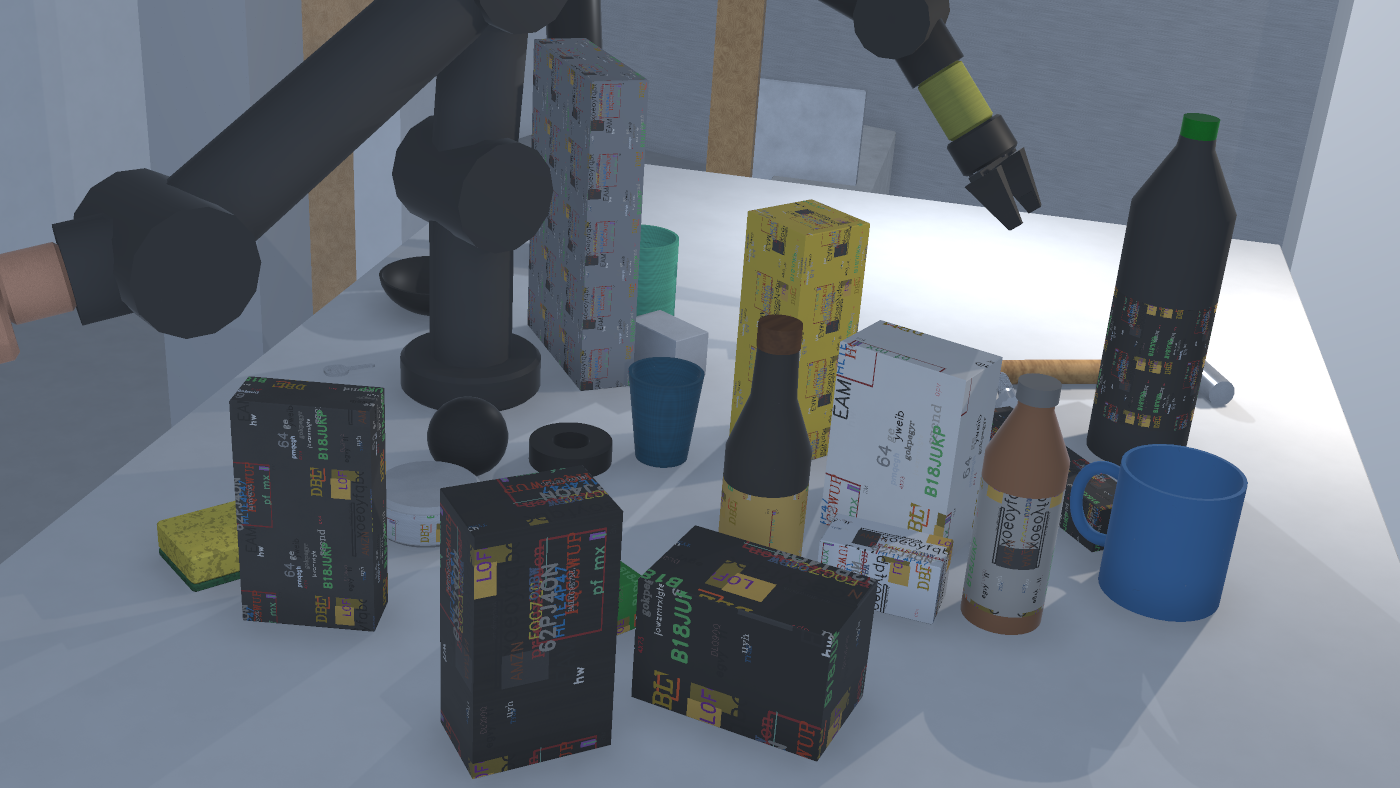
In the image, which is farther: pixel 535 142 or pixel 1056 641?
pixel 535 142

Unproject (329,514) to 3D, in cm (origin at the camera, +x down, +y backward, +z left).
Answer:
(8.1, -105.4, 24.9)

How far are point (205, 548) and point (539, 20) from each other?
512mm

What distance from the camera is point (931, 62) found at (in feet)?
5.12

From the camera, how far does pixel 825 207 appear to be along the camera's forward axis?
134.4 cm

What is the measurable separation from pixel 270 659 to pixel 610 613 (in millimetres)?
260

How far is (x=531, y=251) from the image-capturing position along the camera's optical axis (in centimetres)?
157.8

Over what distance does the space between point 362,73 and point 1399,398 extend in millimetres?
2121

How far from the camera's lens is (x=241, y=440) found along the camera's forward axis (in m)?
1.03

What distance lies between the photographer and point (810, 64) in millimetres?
4666

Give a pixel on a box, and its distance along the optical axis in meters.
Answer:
[669, 338], 1.492 meters

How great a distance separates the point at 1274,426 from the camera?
4.962 ft

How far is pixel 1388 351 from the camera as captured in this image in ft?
8.84

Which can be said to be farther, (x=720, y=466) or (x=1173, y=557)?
(x=720, y=466)

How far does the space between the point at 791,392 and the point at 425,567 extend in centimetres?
32.0

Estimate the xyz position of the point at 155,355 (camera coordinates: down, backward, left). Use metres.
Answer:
(-0.082, -3.355, 1.163)

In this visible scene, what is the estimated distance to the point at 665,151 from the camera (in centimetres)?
502.6
